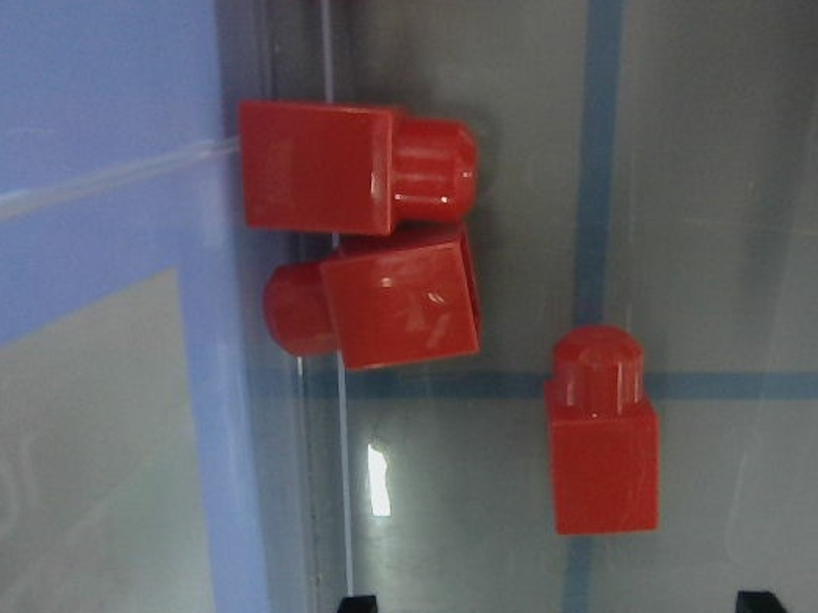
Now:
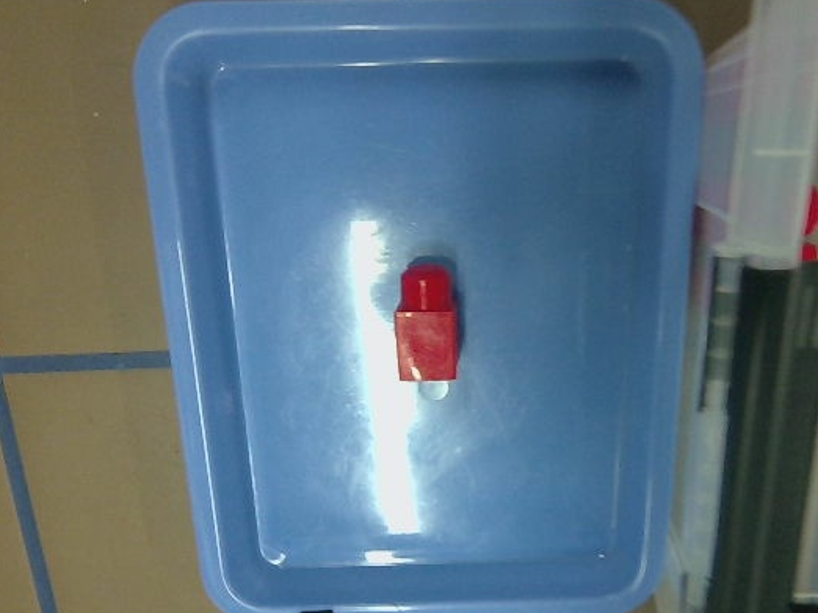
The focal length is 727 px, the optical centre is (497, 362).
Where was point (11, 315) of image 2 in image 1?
out of view
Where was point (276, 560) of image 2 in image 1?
out of view
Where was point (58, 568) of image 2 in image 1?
out of view
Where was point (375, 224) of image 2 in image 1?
out of view
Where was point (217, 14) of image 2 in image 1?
out of view
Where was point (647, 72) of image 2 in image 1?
out of view
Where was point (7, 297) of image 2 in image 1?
out of view
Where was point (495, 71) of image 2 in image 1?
out of view
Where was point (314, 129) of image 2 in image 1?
out of view
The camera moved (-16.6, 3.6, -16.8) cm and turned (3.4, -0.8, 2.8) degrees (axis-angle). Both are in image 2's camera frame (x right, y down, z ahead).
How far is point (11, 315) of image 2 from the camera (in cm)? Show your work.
Same point in image 1: out of view, so can't triangulate
Depth: about 39.0 cm
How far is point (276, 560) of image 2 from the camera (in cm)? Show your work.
Same point in image 1: out of view, so can't triangulate
Depth: about 44.0 cm
